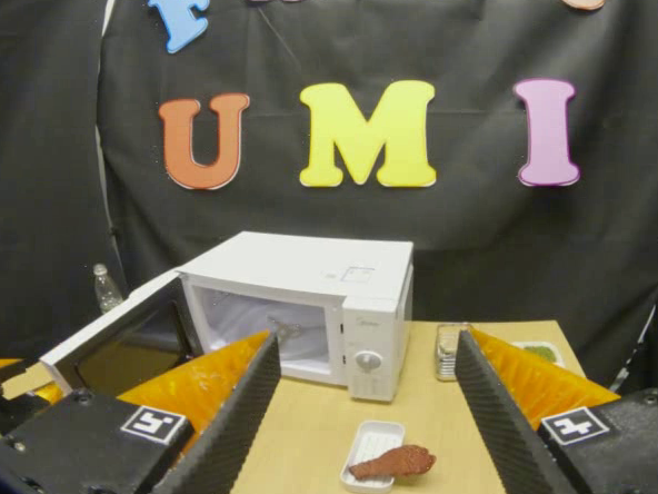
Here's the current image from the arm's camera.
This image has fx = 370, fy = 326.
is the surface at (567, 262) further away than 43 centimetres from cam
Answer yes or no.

yes

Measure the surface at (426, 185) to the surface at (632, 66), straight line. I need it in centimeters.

72.5

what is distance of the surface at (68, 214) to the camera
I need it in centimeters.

84.1

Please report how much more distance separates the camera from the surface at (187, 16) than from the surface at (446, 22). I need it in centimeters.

10.9

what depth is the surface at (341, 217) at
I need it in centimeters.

94.0

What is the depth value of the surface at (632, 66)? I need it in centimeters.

56.5

